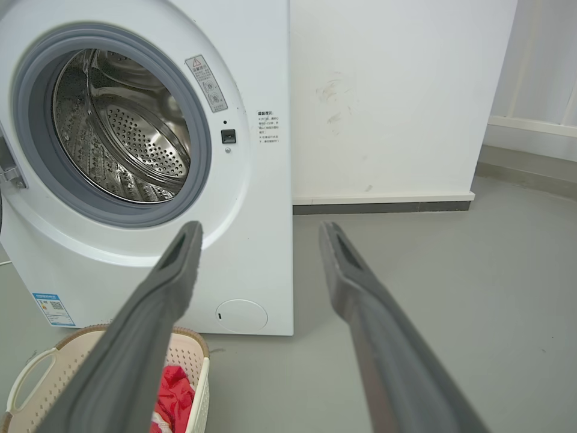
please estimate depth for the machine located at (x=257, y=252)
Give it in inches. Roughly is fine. Maybe 22 inches.
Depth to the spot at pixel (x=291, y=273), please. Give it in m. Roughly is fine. I'd estimate 0.59 metres.
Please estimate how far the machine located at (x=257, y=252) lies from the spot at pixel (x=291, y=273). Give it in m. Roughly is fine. roughly 0.08 metres
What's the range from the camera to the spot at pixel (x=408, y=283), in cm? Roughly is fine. Roughly 88 centimetres from the viewpoint.
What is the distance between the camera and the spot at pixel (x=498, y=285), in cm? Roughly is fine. I'd estimate 87 centimetres.
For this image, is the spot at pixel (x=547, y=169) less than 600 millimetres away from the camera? no
